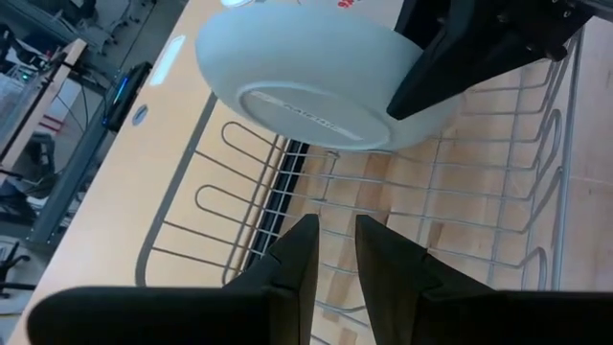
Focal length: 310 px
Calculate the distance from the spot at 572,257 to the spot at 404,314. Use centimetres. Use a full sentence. The direct distance between the spot at 572,257 and the spot at 404,314 works out to 24.5 centimetres.
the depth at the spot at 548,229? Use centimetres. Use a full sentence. The z-distance from the camera to the spot at 548,229 is 24.5 centimetres.
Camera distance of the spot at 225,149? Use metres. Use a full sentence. The spot at 225,149 has a depth from the camera of 0.549 metres.
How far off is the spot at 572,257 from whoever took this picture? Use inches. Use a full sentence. Along the camera's viewing axis, the spot at 572,257 is 9.1 inches out.
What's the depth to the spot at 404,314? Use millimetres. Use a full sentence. The spot at 404,314 is at a depth of 64 millimetres.
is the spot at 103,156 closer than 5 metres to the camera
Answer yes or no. yes
